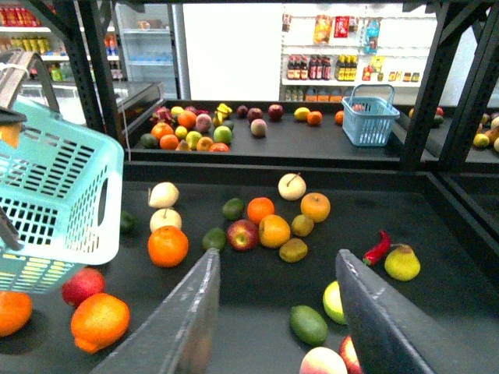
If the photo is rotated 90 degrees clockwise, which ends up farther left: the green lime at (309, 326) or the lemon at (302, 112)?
The green lime.

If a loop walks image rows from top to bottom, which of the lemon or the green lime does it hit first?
The lemon.

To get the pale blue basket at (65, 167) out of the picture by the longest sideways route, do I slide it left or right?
Right.

